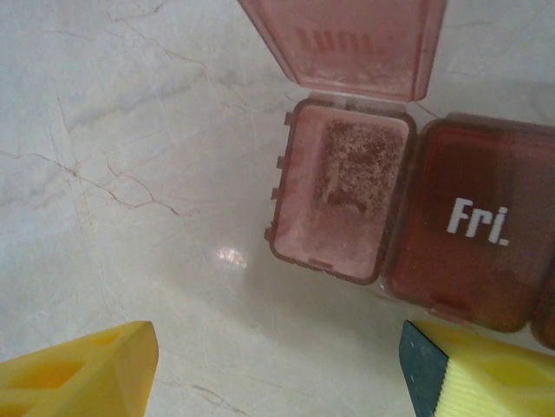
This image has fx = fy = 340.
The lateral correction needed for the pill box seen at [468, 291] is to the right.
